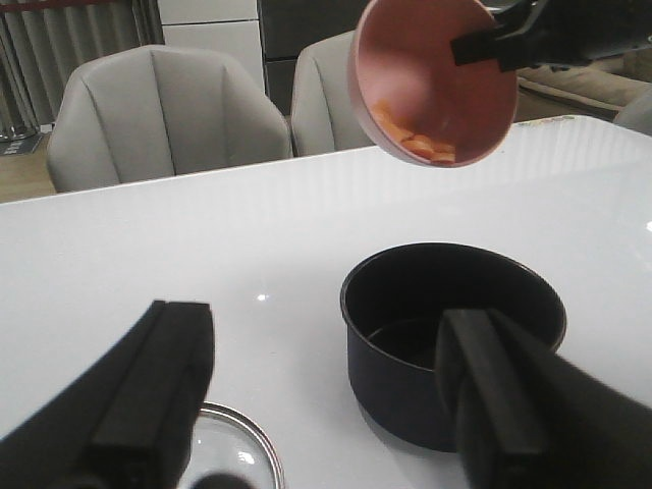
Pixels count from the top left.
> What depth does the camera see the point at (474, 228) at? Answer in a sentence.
The z-distance from the camera to the point at (474, 228) is 67.5 cm.
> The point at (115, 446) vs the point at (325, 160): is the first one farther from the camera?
no
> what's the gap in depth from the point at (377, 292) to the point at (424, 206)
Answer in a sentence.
With the point at (377, 292) set to zero depth, the point at (424, 206) sits at 27.1 cm.
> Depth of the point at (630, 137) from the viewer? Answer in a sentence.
The estimated depth of the point at (630, 137) from the camera is 96.3 cm.
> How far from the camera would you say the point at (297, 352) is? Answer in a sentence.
The estimated depth of the point at (297, 352) from the camera is 46.9 cm.
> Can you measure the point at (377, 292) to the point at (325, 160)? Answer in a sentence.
The distance from the point at (377, 292) to the point at (325, 160) is 48.6 cm.
